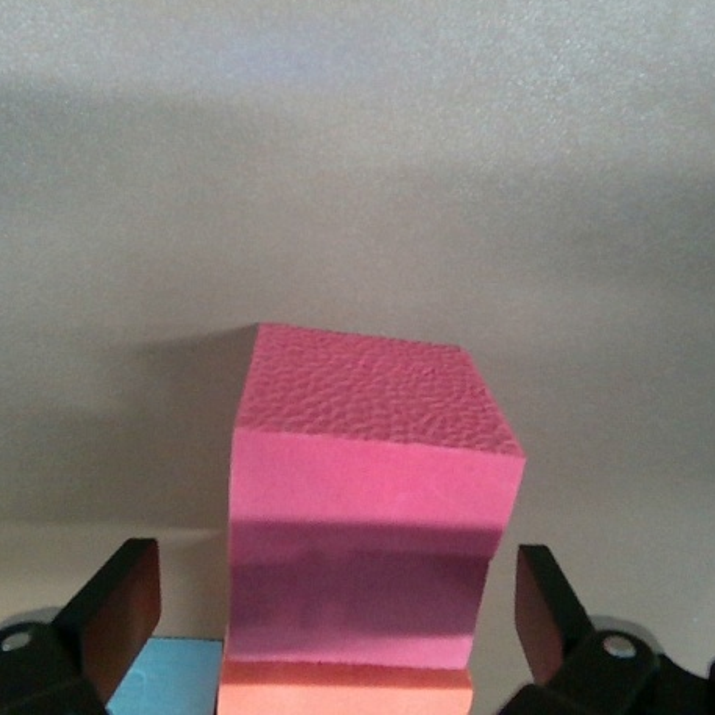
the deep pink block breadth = 0.06 m.
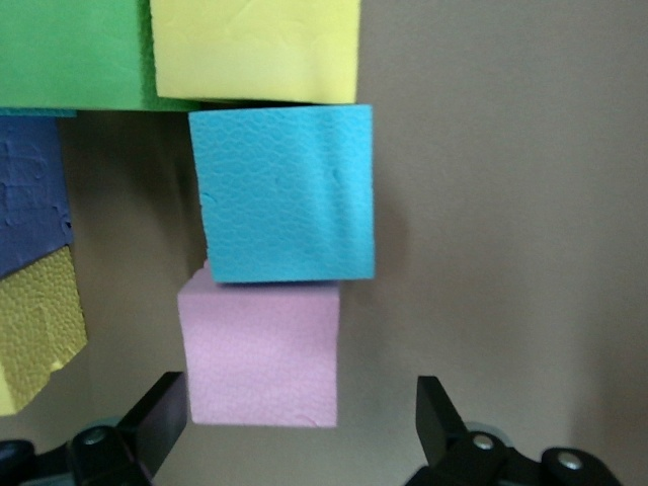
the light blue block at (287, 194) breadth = 0.06 m.
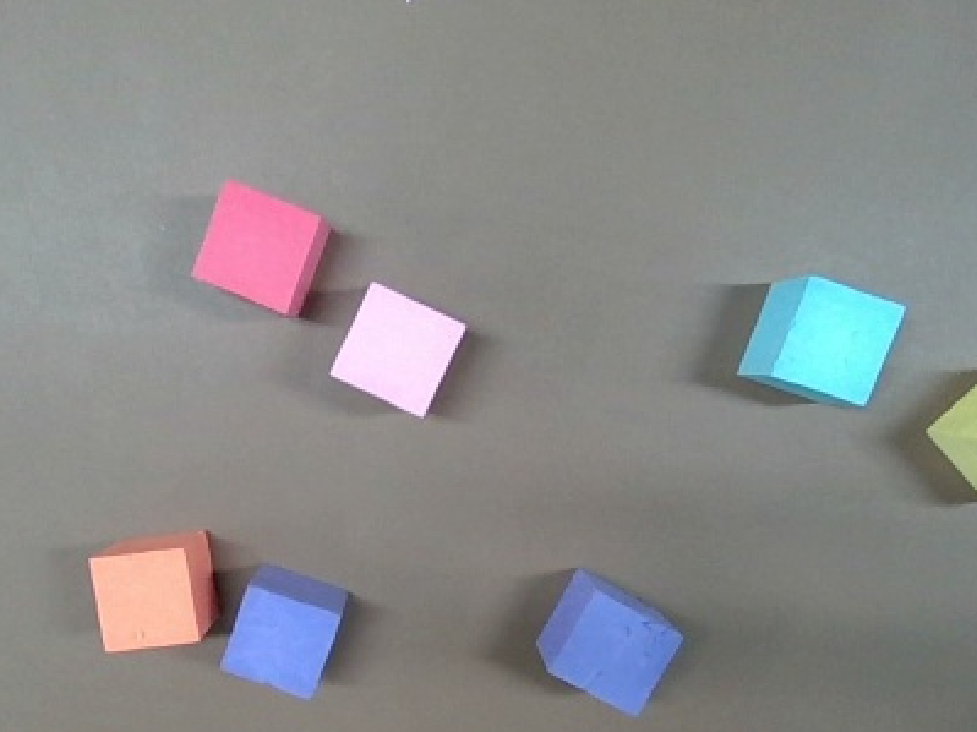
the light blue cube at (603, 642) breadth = 0.07 m.
